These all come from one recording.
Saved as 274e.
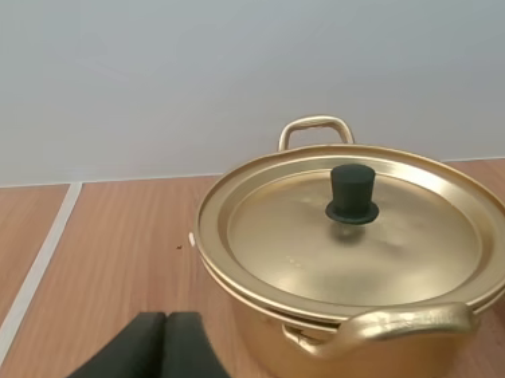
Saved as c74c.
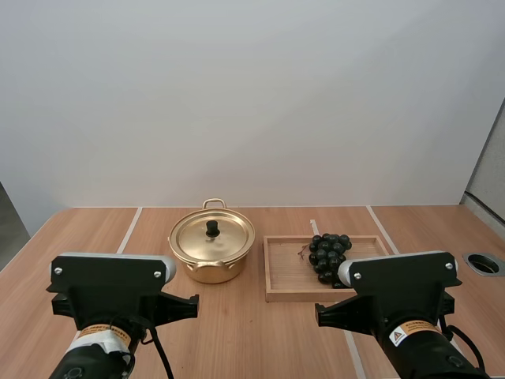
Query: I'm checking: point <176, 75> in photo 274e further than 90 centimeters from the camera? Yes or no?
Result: No.
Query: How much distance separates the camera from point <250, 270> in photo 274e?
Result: Approximately 25.6 centimeters.
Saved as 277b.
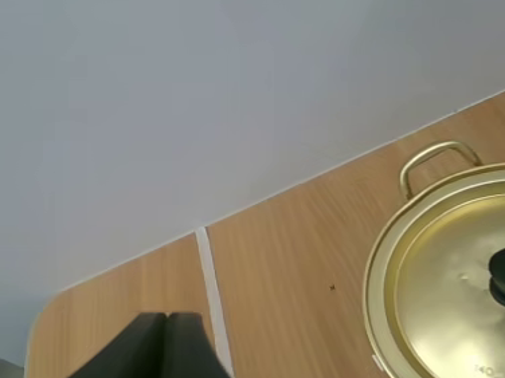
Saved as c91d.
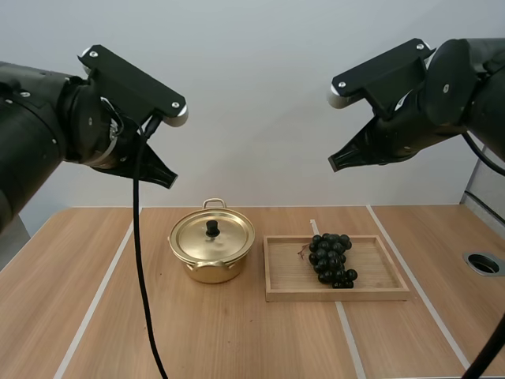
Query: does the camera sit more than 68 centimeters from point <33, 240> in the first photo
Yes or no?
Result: No.
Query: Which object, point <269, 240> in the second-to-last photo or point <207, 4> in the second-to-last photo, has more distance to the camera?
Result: Point <269, 240> in the second-to-last photo.
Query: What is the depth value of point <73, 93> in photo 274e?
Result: Approximately 45.2 centimeters.
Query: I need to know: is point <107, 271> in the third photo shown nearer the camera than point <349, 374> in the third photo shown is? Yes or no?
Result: No.
